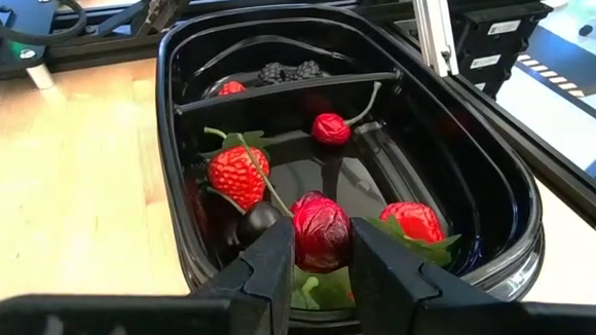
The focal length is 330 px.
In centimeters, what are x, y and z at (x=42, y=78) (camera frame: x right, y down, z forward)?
(-19.5, -6.8, 24.9)

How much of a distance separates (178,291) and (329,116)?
137 millimetres

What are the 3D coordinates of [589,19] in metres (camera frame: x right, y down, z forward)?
(1.976, -1.008, 2.298)

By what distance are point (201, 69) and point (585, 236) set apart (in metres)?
0.26

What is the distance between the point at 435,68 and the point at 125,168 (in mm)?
256

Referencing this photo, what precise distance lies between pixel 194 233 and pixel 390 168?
13.3 centimetres

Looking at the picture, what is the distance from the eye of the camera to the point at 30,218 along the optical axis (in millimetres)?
175

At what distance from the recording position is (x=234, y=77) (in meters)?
0.26

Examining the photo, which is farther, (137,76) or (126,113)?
(137,76)

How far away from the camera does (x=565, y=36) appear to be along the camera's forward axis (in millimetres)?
2100

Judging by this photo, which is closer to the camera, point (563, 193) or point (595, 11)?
point (563, 193)

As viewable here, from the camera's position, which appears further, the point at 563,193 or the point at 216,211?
the point at 563,193

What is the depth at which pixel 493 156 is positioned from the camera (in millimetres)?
165

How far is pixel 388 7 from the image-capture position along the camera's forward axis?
1.106 feet

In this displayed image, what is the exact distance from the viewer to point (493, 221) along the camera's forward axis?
0.16 m

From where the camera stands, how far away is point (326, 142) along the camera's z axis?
0.713 ft

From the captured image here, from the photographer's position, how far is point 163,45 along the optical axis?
0.687 feet
